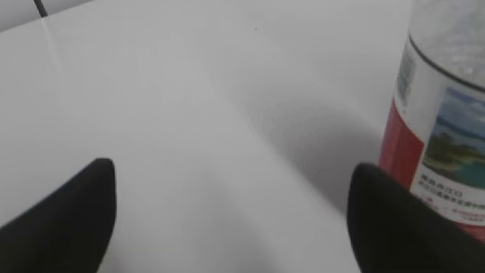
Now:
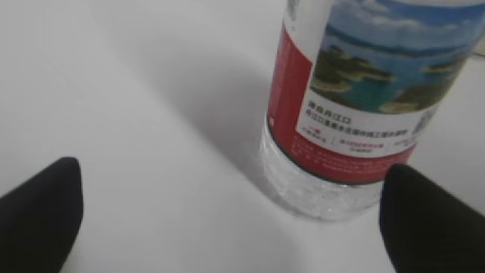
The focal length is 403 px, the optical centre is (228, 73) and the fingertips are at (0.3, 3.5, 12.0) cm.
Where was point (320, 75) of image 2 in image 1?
[431, 155]
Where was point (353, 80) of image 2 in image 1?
[464, 162]
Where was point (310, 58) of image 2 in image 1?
[422, 140]
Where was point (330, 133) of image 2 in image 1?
[442, 203]
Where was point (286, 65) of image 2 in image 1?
[398, 139]
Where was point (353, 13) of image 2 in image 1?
[462, 111]
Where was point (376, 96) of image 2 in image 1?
out of view
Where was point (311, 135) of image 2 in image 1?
[423, 201]
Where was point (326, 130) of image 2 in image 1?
[438, 200]
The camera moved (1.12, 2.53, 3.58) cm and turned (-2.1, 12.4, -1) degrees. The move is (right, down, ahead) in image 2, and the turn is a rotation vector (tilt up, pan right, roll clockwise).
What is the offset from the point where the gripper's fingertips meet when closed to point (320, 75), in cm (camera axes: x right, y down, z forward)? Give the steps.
Same point in image 1: (431, 155)
Lens distortion: small
With the camera's turn undone = (431, 155) rotated by (2.1, -12.4, 1) degrees = (329, 136)
Shift in y = 136 - 75 = 61 px
Pixels from centre = 136 - 73 = 63 px
Depth = (focal length * move down - pixels from centre * move ahead) / shift = (403 * 2.53 - 63 * 3.58) / 61 = (1019.59 - 225.54) / 61 = 794.05 / 61 = 13.0 cm
Right of the camera = (x - centre x) * depth / focal length = (320 - 228) * 13.0 / 403 = 3.0 cm
Down from the camera = (y - centre y) * depth / focal length = (75 - 73) * 13.0 / 403 = 0.1 cm
From the fingertips = (right, down, depth) - fingertips = (3.0, 0.1, 13.0) - (0.3, 3.5, 12.0) = (2.7, -3.4, 1.0) cm
Is that point where the fingertips would close? no
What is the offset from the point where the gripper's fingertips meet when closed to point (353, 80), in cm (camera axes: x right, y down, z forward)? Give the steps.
Same point in image 1: (464, 162)
Lens distortion: small
With the camera's turn undone = (464, 162) rotated by (2.1, -12.4, 1) degrees = (356, 142)
Shift in y = 142 - 80 = 62 px
Pixels from centre = 142 - 73 = 69 px
Depth = (focal length * move down - pixels from centre * move ahead) / shift = (403 * 2.53 - 69 * 3.58) / 62 = (1019.59 - 247.02) / 62 = 772.57 / 62 = 12.5 cm
Right of the camera = (x - centre x) * depth / focal length = (353 - 228) * 12.5 / 403 = 3.9 cm
Down from the camera = (y - centre y) * depth / focal length = (80 - 73) * 12.5 / 403 = 0.2 cm
From the fingertips = (right, down, depth) - fingertips = (3.9, 0.2, 12.5) - (0.3, 3.5, 12.0) = (3.6, -3.3, 0.5) cm
Is that point where the fingertips would close? no
